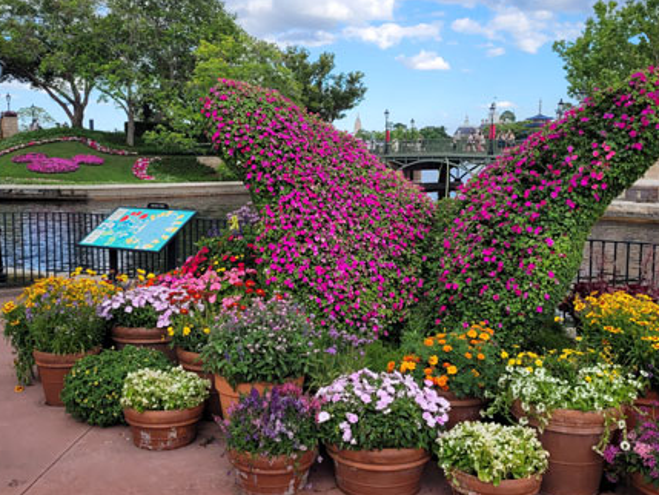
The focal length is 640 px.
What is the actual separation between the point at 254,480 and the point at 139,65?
4701cm

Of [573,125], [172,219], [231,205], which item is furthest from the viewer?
[231,205]

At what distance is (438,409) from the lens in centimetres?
382

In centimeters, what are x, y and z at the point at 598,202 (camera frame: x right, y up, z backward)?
(199, 34, -467)

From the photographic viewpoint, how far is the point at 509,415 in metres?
3.94

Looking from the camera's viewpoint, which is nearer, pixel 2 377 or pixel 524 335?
pixel 524 335

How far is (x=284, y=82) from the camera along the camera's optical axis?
39.0 meters

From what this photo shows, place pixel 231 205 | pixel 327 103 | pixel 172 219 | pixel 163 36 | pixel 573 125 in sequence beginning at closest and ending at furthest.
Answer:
pixel 573 125 → pixel 172 219 → pixel 231 205 → pixel 163 36 → pixel 327 103

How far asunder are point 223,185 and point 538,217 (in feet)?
119

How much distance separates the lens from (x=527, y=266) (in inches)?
182

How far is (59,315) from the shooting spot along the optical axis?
5.34 m

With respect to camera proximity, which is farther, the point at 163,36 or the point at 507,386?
the point at 163,36

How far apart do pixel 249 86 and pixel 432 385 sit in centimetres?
305

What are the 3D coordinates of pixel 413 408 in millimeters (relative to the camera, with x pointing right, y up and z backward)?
(489, -924, -3710)

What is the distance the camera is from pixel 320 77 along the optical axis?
59.0 metres

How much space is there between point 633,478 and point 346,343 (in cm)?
208

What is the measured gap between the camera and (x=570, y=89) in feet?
140

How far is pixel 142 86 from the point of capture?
45.1 metres

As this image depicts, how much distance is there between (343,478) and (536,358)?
56.5 inches

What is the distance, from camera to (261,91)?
551 centimetres

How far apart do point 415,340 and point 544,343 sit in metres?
1.38

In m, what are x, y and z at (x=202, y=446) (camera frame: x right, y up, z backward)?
(-0.87, -1.37, -4.47)

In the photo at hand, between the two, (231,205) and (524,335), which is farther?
(231,205)
